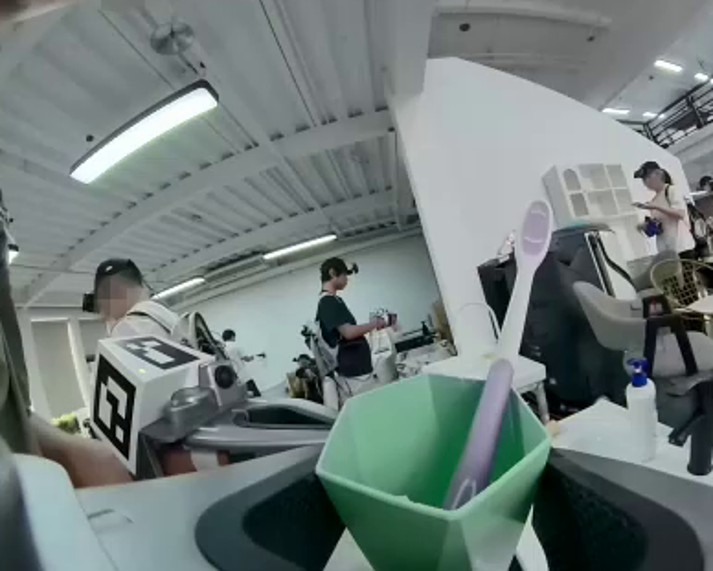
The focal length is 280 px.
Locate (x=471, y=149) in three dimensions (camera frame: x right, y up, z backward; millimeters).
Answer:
(1082, 1414, -2523)

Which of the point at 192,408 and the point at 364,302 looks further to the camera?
the point at 364,302

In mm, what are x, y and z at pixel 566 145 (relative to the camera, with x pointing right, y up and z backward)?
(2238, 1683, -2387)

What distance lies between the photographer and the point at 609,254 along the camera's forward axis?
43.46 inches

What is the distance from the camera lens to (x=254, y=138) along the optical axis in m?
2.351

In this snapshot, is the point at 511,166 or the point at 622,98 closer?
the point at 511,166

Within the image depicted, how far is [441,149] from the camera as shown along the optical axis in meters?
1.773

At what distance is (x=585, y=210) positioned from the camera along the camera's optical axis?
2.136 m

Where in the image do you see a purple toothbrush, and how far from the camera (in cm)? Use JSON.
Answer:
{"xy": [498, 369], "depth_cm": 8.5}

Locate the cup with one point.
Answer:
(429, 498)

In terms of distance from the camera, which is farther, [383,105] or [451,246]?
[383,105]

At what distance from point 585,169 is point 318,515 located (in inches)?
134.69

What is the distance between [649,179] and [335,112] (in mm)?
2720

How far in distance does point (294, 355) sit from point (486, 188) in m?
3.740

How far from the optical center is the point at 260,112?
206.7 centimetres

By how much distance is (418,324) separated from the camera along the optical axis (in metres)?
4.575

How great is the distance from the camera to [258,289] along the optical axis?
4.748 metres

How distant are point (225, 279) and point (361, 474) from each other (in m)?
5.119

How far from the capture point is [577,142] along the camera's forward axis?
2.369 meters
